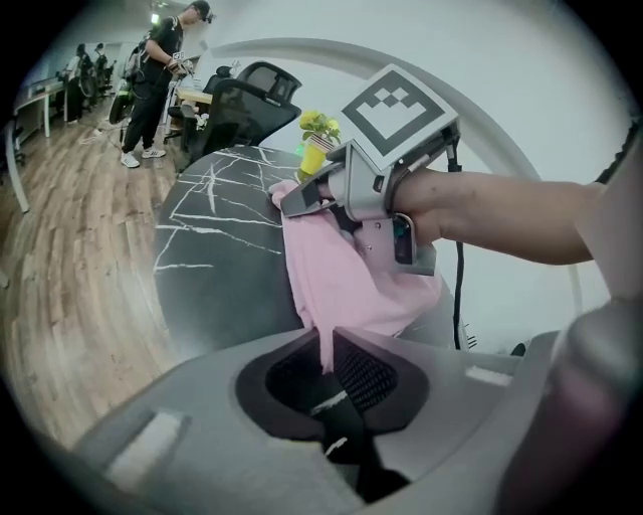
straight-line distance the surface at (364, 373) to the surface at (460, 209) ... 13.5 cm.
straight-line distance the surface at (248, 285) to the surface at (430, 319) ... 31.8 cm.
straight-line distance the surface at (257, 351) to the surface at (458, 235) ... 17.0 cm.
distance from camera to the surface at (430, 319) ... 24.9 cm.
